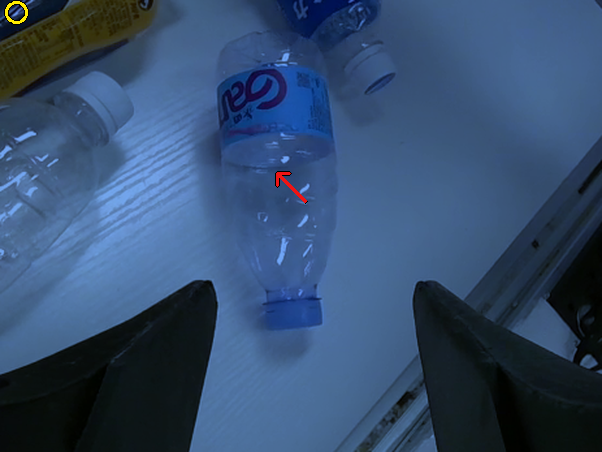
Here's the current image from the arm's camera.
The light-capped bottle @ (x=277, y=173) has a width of 0.062 meters.
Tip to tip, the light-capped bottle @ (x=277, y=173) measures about 0.163 meters.
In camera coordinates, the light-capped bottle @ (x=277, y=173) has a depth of 0.269 meters.
